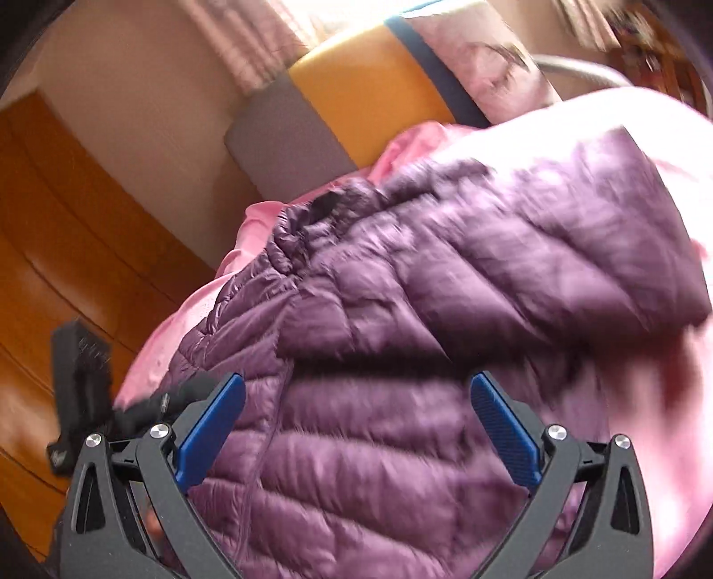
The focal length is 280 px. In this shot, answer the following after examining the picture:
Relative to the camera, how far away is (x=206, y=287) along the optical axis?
1.975ft

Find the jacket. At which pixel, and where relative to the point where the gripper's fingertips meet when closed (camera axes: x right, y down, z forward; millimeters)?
(446, 312), offset (43, -29, 1)

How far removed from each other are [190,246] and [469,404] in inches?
71.11

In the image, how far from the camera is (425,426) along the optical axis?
126mm

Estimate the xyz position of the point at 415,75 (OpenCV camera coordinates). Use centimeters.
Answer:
(18.9, -71.1, 64.4)

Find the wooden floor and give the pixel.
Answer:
[67, 232]

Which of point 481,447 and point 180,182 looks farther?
point 180,182

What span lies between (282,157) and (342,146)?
0.739 feet

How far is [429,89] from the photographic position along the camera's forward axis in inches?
26.30

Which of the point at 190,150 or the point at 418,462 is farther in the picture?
the point at 190,150

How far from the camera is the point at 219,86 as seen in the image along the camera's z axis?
83.8 cm

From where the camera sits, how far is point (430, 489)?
102 mm

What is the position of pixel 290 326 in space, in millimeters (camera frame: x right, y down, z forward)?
(-47, 20, 191)

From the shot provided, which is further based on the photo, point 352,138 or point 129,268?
point 129,268

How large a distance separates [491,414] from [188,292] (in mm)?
1692

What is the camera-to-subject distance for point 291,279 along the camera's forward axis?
1.015 ft

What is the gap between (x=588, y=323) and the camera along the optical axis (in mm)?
96

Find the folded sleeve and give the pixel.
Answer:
(513, 250)

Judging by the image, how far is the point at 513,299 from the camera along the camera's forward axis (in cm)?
11.9

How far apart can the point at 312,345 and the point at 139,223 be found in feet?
5.525
